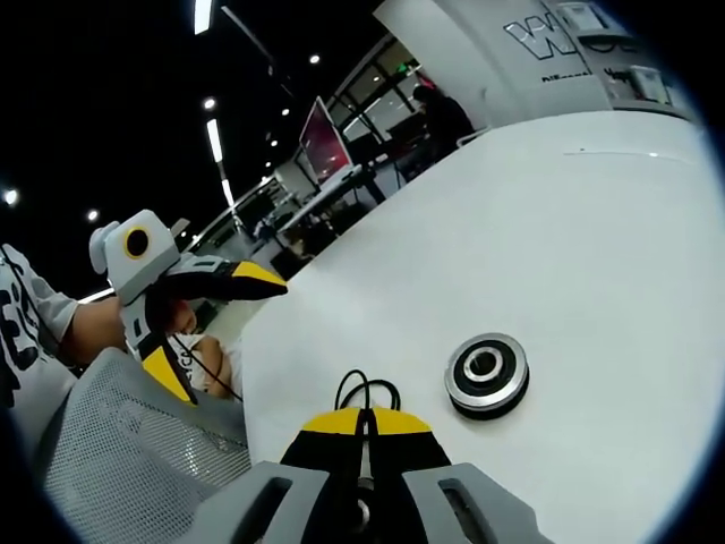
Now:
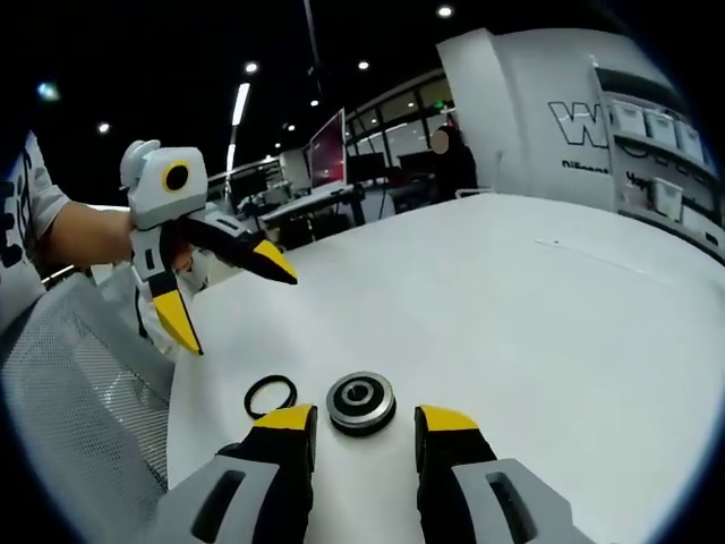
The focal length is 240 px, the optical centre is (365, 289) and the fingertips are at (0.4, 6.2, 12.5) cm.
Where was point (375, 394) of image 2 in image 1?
[506, 362]
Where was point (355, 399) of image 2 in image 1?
[481, 373]
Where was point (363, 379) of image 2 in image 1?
[483, 344]
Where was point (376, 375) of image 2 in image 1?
[496, 336]
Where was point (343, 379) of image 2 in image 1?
[458, 351]
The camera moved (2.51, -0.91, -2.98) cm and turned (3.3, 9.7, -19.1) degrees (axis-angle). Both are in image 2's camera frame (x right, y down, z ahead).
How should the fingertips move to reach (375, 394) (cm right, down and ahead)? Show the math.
Same point in image 1: (506, 362)
Lens distortion: too large to triangulate
Estimated depth ≈ 13.1 cm
Right of the camera ≈ 0.6 cm
Down from the camera ≈ 6.2 cm
Offset = (right, down, depth) - fingertips = (0.6, 6.2, 13.1) - (0.4, 6.2, 12.5) = (0.2, 0.0, 0.6) cm
Between the fingers? maybe
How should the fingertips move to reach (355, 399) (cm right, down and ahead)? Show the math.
Same point in image 1: (481, 373)
Lens distortion: too large to triangulate
Estimated depth ≈ 13.1 cm
Right of the camera ≈ -0.6 cm
Down from the camera ≈ 6.5 cm
Offset = (right, down, depth) - fingertips = (-0.6, 6.5, 13.1) - (0.4, 6.2, 12.5) = (-1.0, 0.3, 0.6) cm
Between the fingers? maybe
